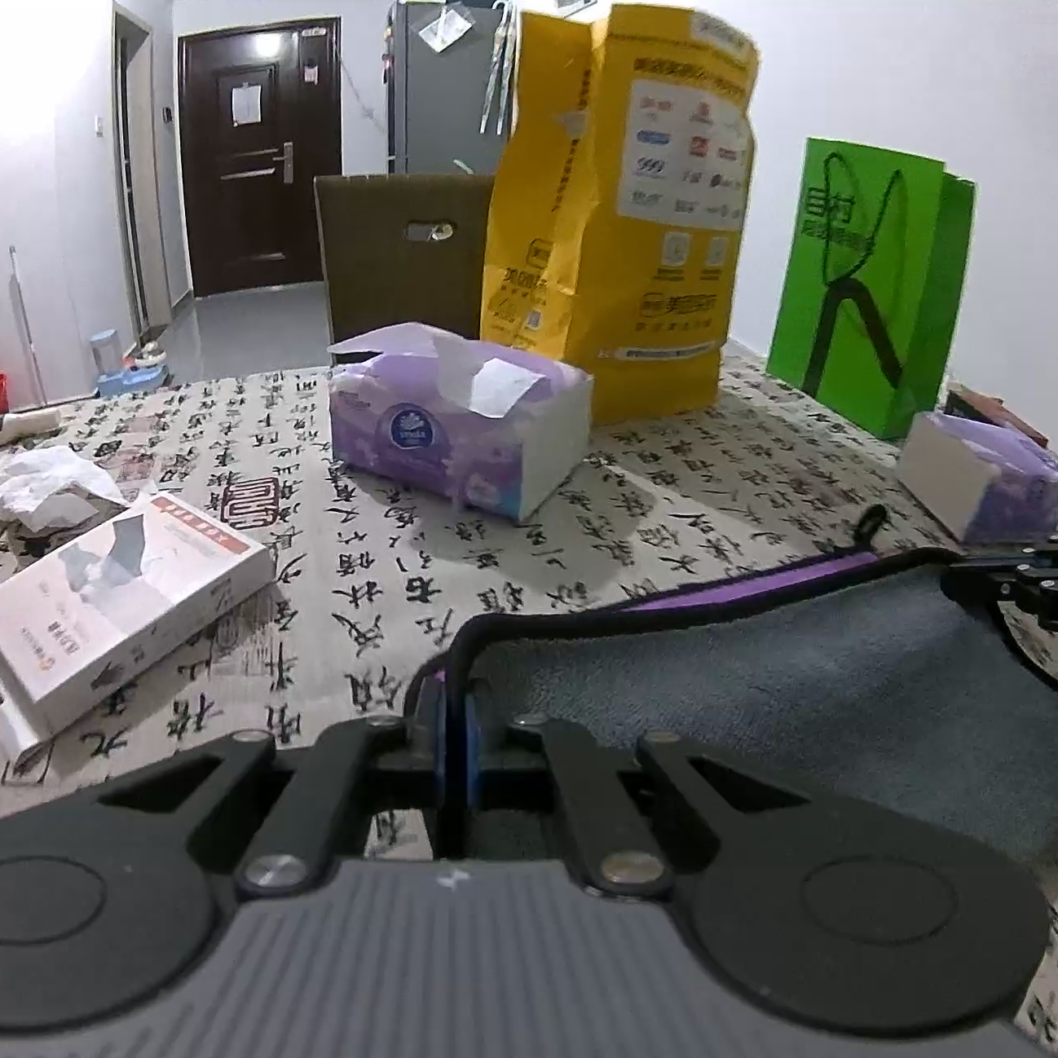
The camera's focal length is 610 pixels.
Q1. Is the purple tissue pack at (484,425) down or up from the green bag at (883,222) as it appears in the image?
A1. Down

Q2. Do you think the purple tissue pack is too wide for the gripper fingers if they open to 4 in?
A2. No

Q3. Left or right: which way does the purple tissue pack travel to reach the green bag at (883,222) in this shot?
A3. Right

